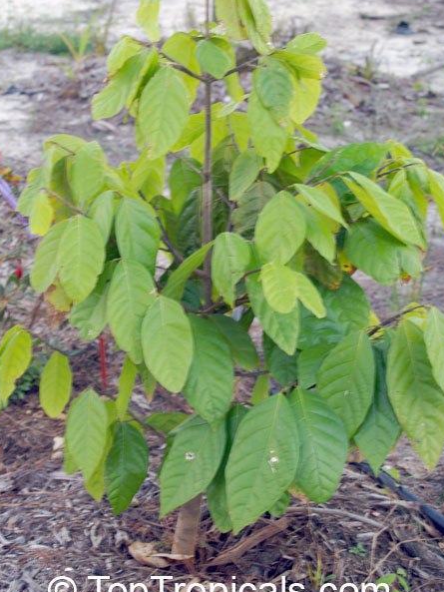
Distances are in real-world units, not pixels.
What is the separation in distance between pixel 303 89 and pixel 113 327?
645 millimetres

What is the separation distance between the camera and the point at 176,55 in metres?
1.68

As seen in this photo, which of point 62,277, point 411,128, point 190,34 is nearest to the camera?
point 62,277

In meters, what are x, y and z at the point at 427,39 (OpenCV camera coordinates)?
(1.87, -2.34, 7.44)

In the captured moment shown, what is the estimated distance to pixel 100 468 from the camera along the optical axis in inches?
70.4

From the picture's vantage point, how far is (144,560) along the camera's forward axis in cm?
208

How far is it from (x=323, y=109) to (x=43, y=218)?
450 centimetres

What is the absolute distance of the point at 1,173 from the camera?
3030 mm

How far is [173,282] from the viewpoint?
1540mm

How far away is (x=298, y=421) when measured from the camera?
155cm

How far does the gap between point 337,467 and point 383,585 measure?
0.70 m

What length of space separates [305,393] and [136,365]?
37 centimetres

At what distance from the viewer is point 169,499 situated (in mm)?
1623

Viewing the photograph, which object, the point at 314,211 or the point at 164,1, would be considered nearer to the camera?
the point at 314,211

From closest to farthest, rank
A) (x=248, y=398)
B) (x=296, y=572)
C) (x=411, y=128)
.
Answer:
(x=296, y=572) < (x=248, y=398) < (x=411, y=128)

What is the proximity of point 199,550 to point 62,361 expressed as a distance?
676mm

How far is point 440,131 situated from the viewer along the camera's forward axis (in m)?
5.44

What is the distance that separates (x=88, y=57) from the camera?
6482mm

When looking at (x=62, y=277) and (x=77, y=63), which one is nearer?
(x=62, y=277)

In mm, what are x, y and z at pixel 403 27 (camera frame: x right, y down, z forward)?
(1724, -2548, 7749)

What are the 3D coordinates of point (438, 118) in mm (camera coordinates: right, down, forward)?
(1492, -1224, 5633)

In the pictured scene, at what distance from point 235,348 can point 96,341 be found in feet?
5.00
